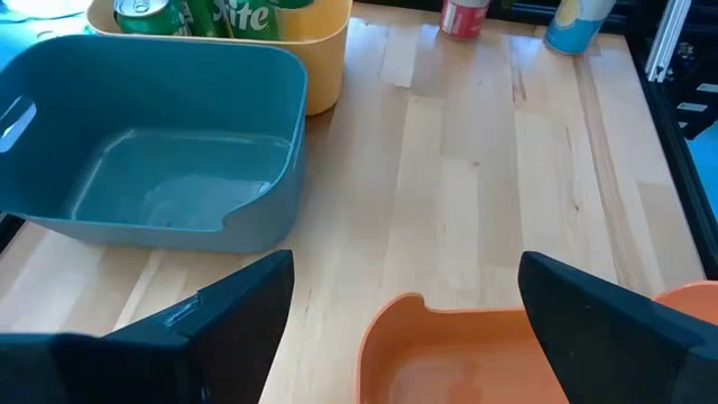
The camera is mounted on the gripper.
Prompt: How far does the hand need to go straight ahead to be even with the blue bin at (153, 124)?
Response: 34.4 cm

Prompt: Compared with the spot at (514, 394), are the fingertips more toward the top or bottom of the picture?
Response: top

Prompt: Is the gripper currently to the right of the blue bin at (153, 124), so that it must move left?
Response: yes

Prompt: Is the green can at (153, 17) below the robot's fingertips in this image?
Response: no

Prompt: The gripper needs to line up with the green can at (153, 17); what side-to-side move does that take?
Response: 22.6 cm to the left

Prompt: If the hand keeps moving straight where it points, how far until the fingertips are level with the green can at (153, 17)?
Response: 31.5 cm

